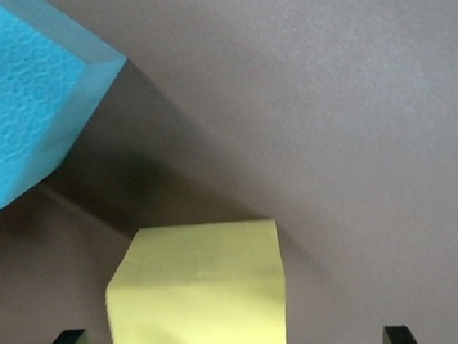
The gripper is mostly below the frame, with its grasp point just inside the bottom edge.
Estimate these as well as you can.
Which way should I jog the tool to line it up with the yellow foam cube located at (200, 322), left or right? Left.
